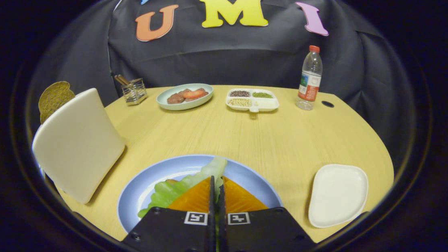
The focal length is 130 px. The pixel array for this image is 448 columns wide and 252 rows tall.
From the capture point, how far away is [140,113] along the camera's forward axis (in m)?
0.385

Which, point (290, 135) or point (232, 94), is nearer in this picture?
point (290, 135)

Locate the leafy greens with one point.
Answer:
(186,183)

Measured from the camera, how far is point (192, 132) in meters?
0.292

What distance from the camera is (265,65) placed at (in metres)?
0.594

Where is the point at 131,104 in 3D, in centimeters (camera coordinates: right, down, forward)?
(-40.2, -10.2, 45.0)

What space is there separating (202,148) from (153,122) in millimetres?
193

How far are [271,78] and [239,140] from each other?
1.801 feet

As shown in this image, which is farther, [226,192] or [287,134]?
[287,134]

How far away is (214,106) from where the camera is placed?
0.405 meters

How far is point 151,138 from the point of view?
0.276 meters

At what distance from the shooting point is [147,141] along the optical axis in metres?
0.267

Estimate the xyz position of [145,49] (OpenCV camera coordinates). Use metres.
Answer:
(-0.492, -0.552, 0.561)

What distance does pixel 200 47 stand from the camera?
22.43 inches

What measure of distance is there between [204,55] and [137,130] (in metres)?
0.549

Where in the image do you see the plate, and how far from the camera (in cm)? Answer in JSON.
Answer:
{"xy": [141, 192], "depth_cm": 13.6}

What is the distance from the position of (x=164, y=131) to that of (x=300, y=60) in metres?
0.762

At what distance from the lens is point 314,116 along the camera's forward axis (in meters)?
0.331
